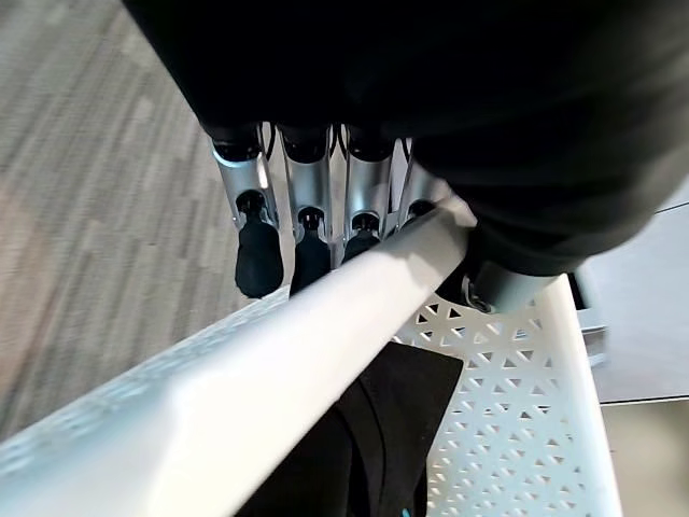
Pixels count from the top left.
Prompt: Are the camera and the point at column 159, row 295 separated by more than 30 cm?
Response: yes

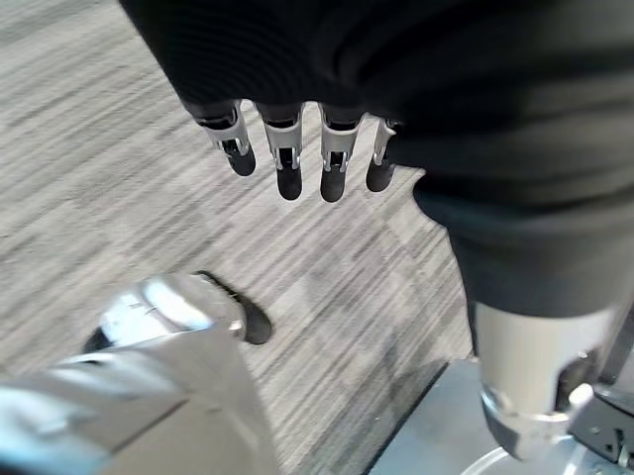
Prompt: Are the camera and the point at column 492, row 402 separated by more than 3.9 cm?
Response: yes

